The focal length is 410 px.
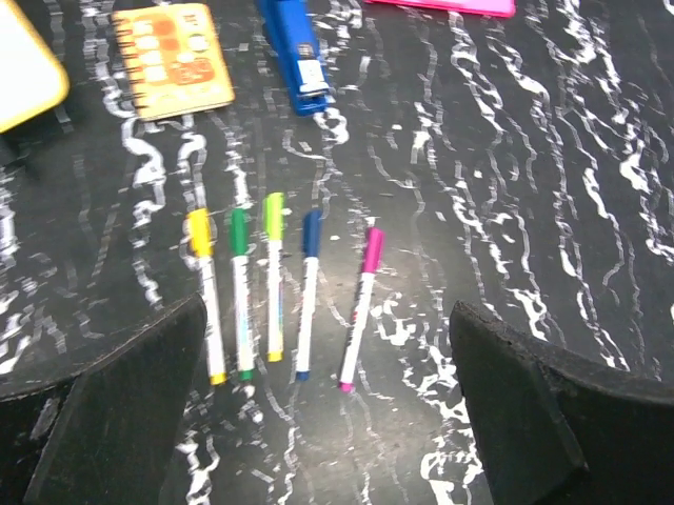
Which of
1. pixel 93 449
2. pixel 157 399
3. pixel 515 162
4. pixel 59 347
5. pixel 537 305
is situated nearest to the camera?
pixel 93 449

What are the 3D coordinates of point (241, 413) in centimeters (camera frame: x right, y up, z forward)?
(-7.0, -12.7, 32.9)

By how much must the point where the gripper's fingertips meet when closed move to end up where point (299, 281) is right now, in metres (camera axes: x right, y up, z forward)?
(-0.024, -0.004, 0.206)

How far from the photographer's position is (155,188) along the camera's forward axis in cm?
35.3

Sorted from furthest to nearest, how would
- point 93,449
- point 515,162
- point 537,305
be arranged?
point 515,162 → point 537,305 → point 93,449

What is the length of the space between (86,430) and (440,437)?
32.5cm

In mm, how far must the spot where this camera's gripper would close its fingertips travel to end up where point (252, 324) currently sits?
207

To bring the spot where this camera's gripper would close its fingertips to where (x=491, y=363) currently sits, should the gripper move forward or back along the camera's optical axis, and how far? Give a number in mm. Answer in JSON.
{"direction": "back", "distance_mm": 41}

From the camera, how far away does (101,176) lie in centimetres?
34.9

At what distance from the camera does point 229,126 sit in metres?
0.37

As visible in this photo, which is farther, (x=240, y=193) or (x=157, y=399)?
(x=240, y=193)

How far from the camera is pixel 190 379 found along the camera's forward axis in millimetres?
138

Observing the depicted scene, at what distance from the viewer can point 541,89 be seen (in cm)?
42.6

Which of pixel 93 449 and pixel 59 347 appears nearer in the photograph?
pixel 93 449

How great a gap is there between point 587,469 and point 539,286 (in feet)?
1.15

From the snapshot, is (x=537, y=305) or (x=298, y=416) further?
(x=537, y=305)

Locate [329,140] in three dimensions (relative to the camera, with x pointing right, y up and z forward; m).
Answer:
(0.000, 0.106, 0.383)

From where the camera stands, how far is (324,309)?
1.161ft

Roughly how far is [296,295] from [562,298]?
250 mm

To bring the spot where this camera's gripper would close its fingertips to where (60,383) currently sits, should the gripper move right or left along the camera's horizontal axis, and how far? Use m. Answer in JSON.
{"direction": "left", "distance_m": 0.047}

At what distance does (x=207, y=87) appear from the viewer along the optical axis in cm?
36.6

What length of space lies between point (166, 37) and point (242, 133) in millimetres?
110

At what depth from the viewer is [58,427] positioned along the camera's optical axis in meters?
0.07

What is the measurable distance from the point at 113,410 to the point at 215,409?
0.848 feet

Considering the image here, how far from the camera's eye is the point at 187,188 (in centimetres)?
35.7

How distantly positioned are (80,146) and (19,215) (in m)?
0.07

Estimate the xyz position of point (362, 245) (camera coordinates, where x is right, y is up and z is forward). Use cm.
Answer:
(3.0, 0.8, 36.9)
